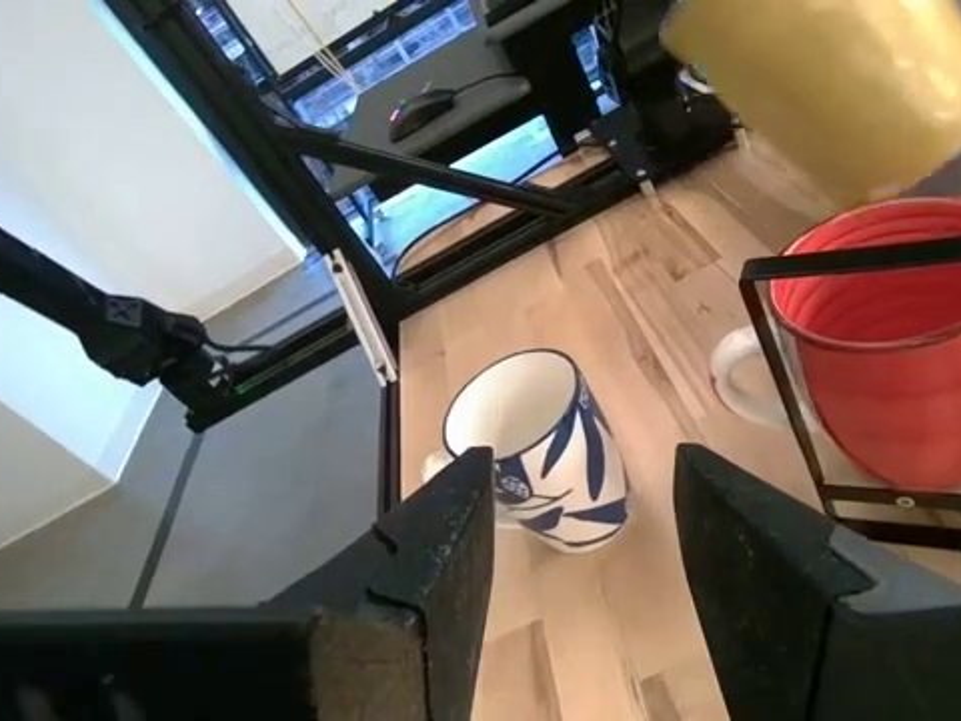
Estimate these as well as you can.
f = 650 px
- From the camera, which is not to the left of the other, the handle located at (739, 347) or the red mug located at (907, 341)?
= the red mug
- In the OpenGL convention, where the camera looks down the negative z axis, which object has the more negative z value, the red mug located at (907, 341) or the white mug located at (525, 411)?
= the white mug
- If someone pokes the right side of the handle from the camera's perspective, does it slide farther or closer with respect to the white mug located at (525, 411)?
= closer
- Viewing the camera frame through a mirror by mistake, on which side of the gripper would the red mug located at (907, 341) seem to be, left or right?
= left
